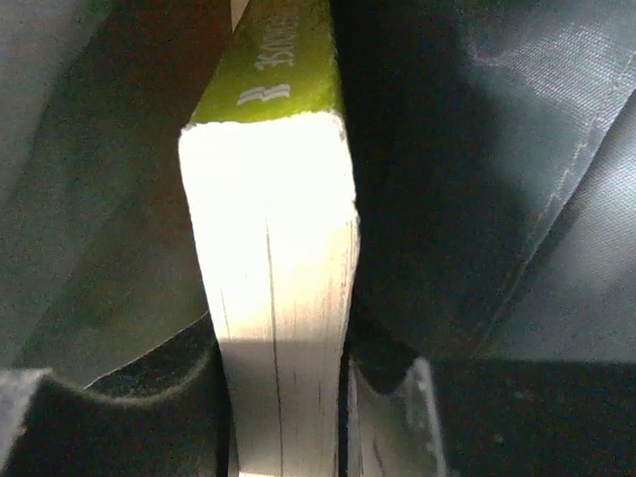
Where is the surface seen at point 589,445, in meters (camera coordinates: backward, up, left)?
(-0.031, -0.013, -0.017)

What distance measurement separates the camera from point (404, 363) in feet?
0.268

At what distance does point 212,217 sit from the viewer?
0.077 m

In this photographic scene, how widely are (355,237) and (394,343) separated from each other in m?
0.027

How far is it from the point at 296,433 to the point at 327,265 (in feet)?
0.140

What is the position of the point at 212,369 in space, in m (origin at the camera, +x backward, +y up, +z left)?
(-0.085, -0.023, 0.018)

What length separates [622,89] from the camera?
0.094 metres

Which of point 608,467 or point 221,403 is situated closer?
point 608,467

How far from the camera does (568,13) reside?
0.100 meters

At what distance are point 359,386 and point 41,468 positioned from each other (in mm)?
40

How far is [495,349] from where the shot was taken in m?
0.133

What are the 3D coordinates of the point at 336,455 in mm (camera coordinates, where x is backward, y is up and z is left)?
(-106, -48, -4)

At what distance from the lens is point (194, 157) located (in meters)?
0.072

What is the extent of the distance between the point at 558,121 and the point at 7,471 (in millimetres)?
113

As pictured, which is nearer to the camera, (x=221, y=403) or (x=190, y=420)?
(x=190, y=420)

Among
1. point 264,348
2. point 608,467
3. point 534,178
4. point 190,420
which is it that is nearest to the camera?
point 608,467

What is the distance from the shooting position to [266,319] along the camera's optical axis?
86 millimetres

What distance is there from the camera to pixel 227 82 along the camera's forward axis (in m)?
0.084

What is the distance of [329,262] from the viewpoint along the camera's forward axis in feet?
0.262

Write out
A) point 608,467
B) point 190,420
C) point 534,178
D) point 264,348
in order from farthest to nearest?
point 534,178
point 264,348
point 190,420
point 608,467

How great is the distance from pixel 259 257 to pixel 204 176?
16mm
